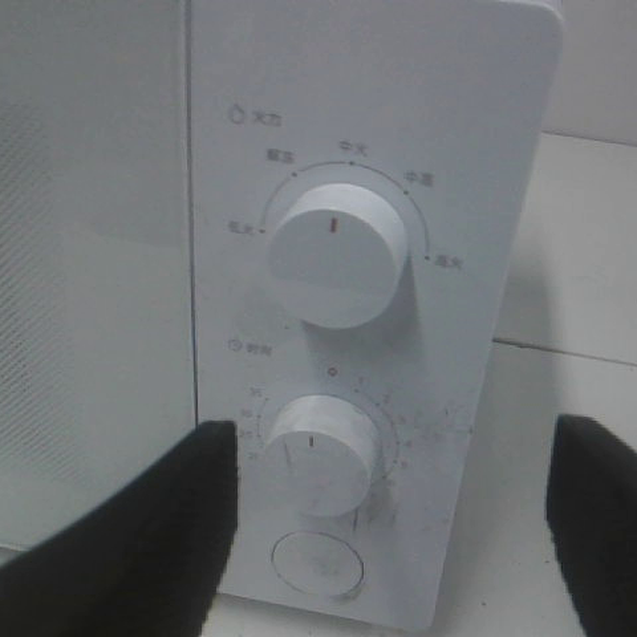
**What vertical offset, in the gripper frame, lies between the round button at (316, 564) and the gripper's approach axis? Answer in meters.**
You need 0.115 metres down.

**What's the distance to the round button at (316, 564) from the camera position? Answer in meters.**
Its depth is about 0.254 metres.

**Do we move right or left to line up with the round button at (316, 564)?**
Left!

